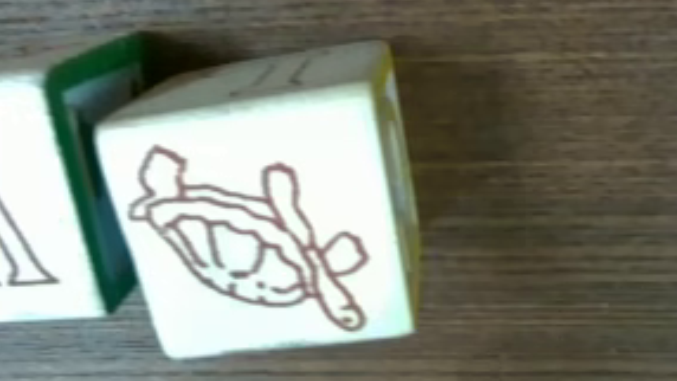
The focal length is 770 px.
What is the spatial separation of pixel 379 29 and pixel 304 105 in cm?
3.0

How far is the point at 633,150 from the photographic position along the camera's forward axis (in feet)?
0.344

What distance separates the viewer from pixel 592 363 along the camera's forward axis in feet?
0.384

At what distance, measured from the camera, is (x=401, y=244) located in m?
0.084

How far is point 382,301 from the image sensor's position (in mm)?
85

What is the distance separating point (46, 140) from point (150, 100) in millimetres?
13

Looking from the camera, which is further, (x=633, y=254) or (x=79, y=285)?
(x=633, y=254)

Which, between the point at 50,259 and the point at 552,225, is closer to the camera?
the point at 50,259

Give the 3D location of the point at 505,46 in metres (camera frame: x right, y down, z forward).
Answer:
(0.022, -0.019, 0.102)

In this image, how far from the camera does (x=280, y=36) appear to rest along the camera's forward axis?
0.106 meters

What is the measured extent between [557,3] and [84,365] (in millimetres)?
95

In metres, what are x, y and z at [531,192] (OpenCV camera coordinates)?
(0.028, 0.000, 0.109)

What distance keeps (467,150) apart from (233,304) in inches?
1.62

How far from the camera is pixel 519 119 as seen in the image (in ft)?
0.346

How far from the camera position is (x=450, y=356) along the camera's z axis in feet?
0.395

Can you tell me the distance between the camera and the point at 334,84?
0.263 ft

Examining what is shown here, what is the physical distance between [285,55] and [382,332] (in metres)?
0.041

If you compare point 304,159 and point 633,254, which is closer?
point 304,159

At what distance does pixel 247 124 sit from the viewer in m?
0.080

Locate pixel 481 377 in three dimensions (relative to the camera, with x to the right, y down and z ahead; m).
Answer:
(0.023, 0.030, 0.121)
